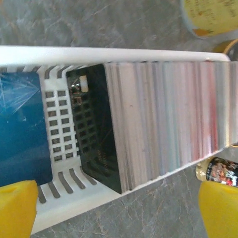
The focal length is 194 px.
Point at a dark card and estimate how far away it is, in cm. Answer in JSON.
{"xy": [97, 134], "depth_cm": 13.5}
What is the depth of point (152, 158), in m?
0.138
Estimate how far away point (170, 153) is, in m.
0.148
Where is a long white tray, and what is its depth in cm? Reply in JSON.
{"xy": [107, 51], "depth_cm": 12.9}
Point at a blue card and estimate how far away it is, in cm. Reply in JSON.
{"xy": [13, 129], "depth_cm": 13.1}
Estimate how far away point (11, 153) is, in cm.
13.3
